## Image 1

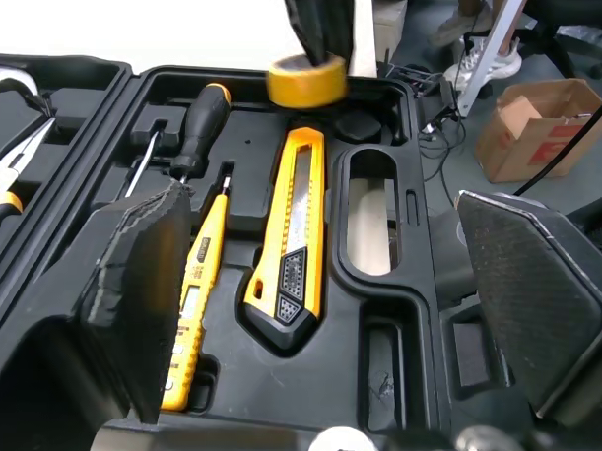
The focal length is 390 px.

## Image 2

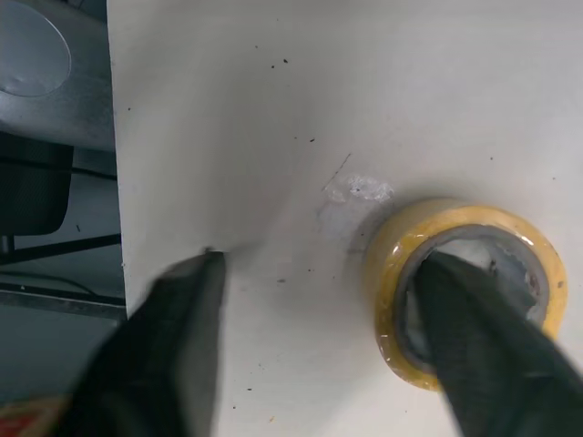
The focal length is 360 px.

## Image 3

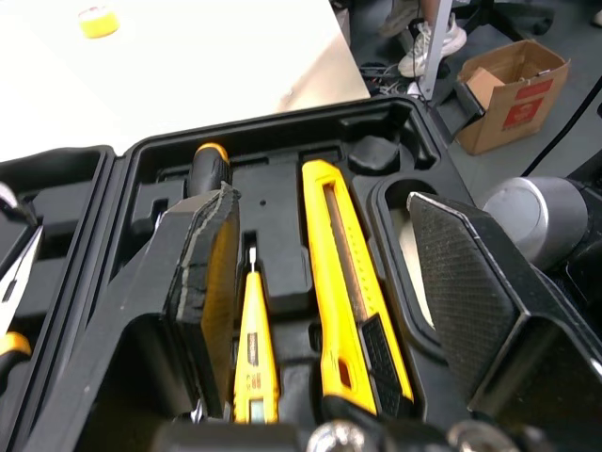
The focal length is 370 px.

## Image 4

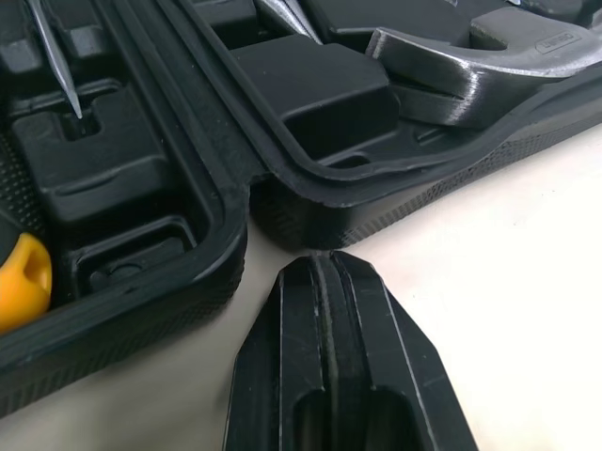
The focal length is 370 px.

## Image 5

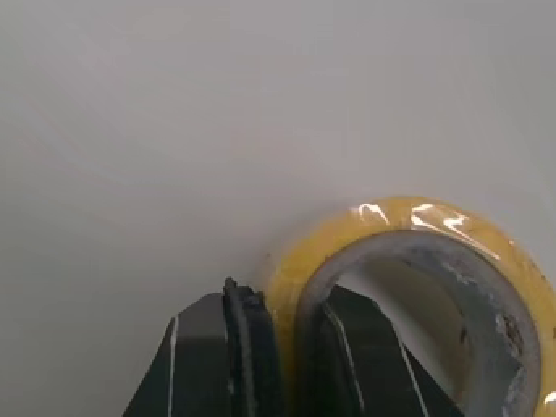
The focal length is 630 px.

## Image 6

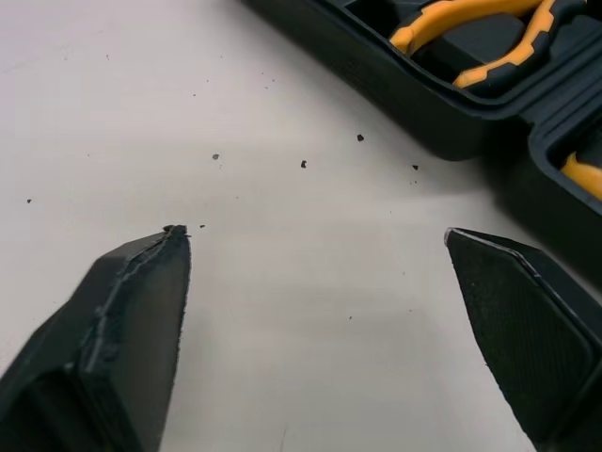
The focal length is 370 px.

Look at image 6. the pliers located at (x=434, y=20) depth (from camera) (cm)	15
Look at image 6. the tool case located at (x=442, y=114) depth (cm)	14
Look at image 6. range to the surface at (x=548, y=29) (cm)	14
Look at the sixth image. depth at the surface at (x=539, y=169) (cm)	12
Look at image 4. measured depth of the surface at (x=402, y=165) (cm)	8
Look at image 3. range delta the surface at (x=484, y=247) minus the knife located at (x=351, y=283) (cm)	-10
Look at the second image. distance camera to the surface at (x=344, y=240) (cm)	10
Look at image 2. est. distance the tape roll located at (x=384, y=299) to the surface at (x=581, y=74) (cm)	8
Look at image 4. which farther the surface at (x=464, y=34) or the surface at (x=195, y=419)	surface at (x=464, y=34)
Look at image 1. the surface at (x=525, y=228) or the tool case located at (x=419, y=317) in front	surface at (x=525, y=228)
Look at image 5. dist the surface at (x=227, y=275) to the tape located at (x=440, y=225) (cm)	3
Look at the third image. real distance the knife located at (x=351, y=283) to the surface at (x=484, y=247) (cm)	11
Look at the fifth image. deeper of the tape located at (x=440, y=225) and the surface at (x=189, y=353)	tape located at (x=440, y=225)
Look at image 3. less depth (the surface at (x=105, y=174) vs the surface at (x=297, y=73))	surface at (x=105, y=174)
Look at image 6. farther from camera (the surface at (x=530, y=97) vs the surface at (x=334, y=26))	surface at (x=334, y=26)
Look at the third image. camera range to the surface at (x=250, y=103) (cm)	34
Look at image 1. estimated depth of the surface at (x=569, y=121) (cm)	101
